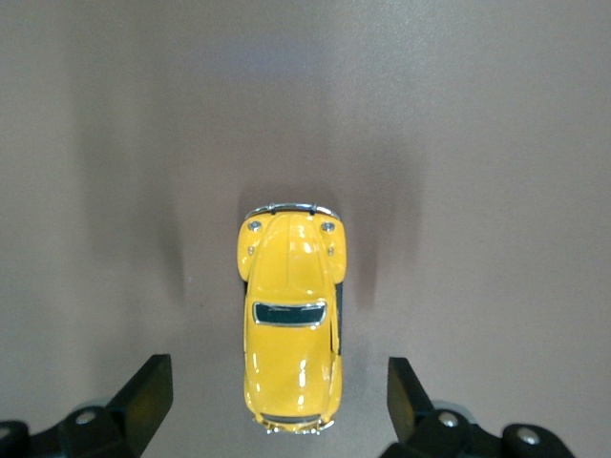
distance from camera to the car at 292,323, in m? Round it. The depth is 0.14 m.
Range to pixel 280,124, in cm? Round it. It's about 16 cm away.
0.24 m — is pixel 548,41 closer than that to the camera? Yes.
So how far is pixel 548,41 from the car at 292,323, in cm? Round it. Roughly 16 cm in a straight line.
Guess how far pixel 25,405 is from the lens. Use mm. Somewhere near 191 mm.
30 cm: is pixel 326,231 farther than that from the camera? No.
